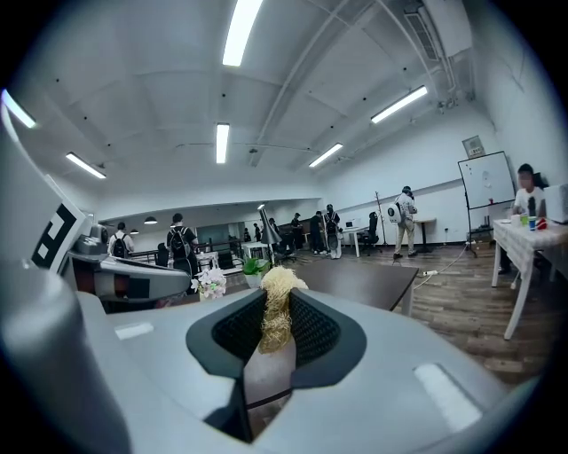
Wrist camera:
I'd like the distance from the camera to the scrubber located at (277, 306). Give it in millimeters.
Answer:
96mm
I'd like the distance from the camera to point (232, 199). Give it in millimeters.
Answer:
3940mm
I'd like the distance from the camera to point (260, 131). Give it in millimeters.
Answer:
2886mm
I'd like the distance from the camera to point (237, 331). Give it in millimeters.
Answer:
63mm
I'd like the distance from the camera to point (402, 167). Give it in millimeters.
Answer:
2584mm
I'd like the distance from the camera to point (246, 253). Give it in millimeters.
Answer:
4070mm
